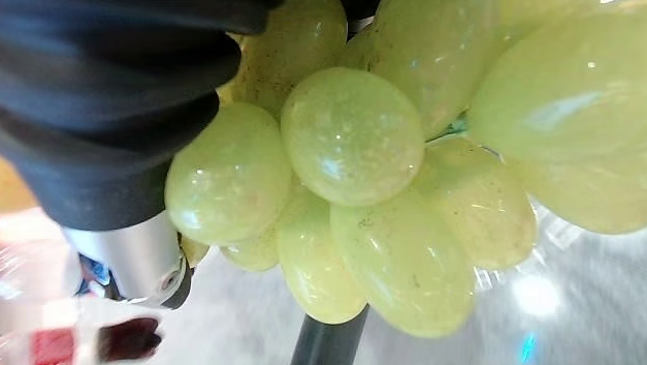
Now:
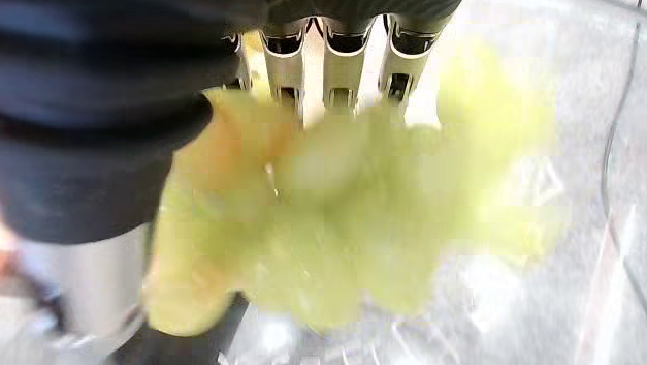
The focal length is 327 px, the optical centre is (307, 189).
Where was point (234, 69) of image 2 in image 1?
on the gripper
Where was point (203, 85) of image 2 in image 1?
on the gripper
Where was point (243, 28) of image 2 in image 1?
on the gripper
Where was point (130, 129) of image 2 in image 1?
on the gripper
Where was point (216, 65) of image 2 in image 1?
on the gripper
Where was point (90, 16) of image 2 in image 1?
on the gripper
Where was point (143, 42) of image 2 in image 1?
on the gripper
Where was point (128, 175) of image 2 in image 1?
on the gripper
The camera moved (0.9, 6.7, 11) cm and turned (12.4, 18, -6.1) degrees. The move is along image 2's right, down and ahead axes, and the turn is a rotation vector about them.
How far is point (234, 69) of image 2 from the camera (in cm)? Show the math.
In image 1: it moves with the camera, so can't triangulate
Depth by eye ~ 7.0 cm
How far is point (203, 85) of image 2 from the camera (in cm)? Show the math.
In image 1: it moves with the camera, so can't triangulate
Depth by eye ~ 6.3 cm
